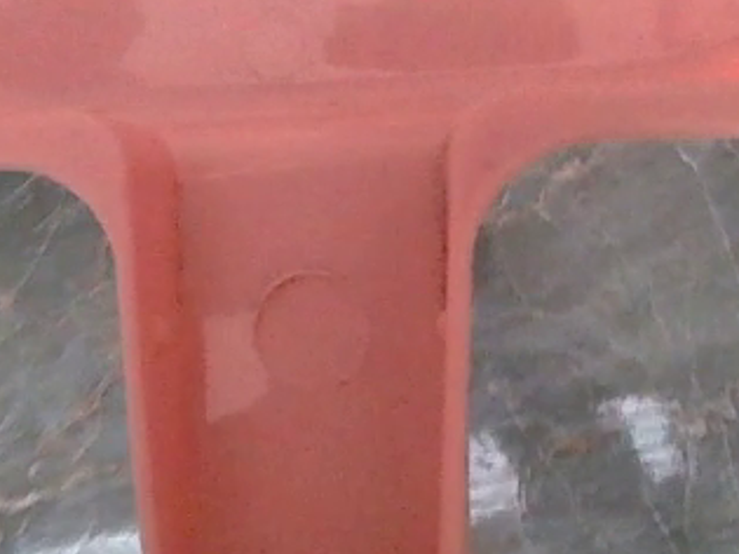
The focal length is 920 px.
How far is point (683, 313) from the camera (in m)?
0.168
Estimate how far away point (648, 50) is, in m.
0.097
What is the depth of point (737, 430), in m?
0.174
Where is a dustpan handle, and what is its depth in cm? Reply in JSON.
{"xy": [294, 275], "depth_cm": 7.3}
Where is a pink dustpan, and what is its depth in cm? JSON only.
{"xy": [282, 29], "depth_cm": 10.0}
